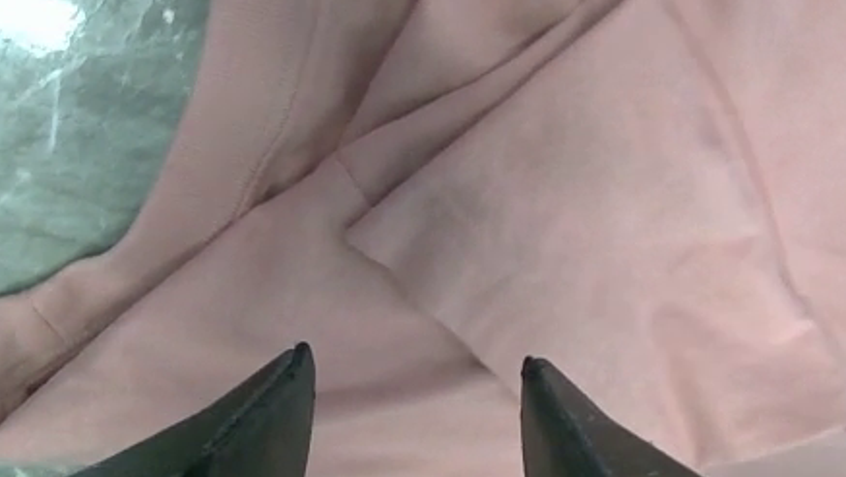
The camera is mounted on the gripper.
Should the end effector go left or right so it's aligned with the cloth at pixel <558, 86>? Answer in JSON.
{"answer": "right"}
Camera distance of the cloth at pixel <558, 86> (mm)? No need to be exact. Answer in JSON.
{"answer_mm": 205}
